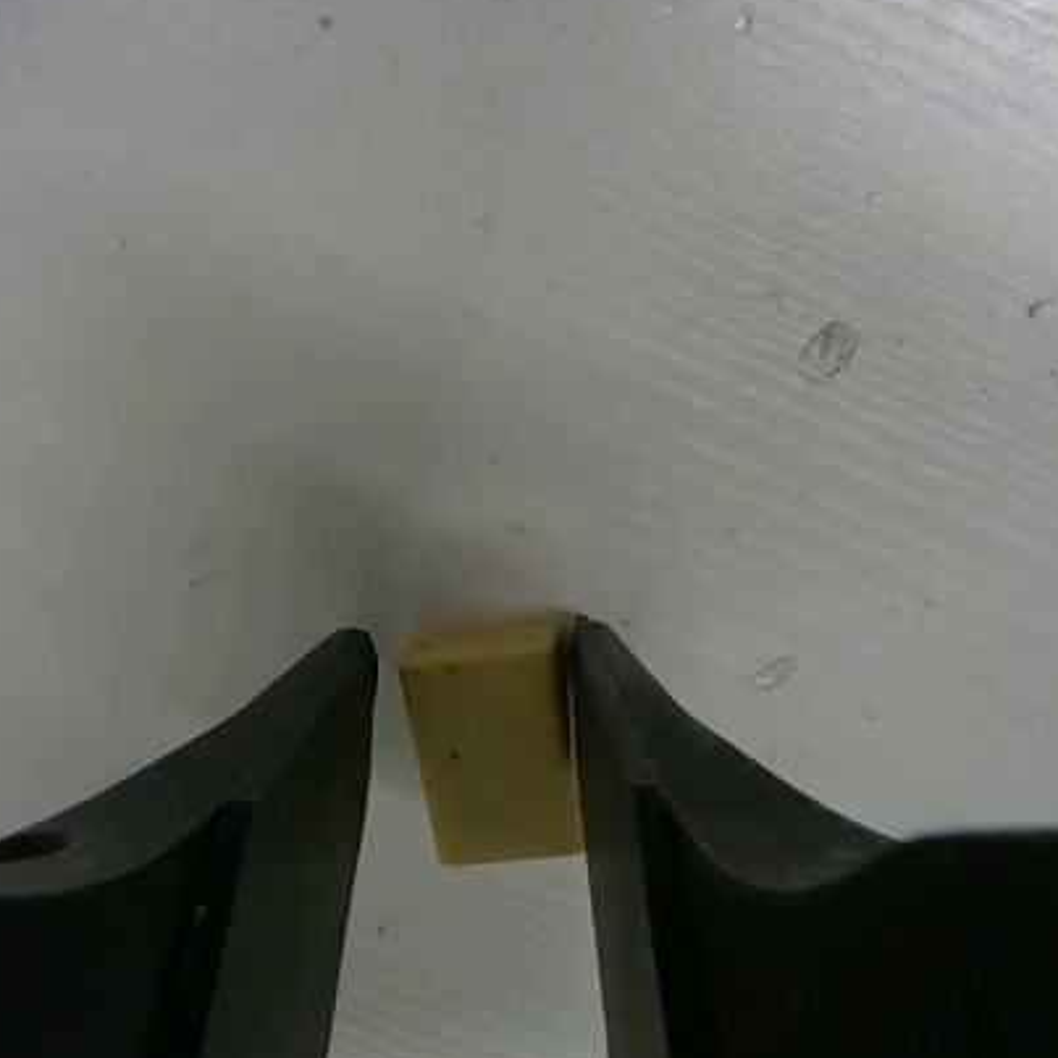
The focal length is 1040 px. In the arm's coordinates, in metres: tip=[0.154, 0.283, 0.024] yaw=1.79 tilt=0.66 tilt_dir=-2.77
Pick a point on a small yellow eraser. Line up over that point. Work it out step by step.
Small yellow eraser: at (484, 689)
Where the gripper would land: (473, 648)
Error right in the image ≈ 0.002 m
Error up in the image ≈ -0.004 m
Image right, in the arm's axes = (cos(yaw), sin(yaw)) = (cos(1.79), sin(1.79)) = (-0.217, 0.976)
Image up, in the arm's axes = (-sin(yaw), cos(yaw)) = (-0.976, -0.217)
Move = error right · image right + error up · image up = 0.002 · (-0.217, 0.976) + (-0.004) · (-0.976, -0.217) = (0.003, 0.003) m
Goal = tip + move = (0.154, 0.283) + (0.003, 0.003) = (0.157, 0.286) m
Length of the move = √(0.003² + 0.003²) = 0.004 m
Lined up already (within 0.02 m)? 0.004 < 0.02, so yes
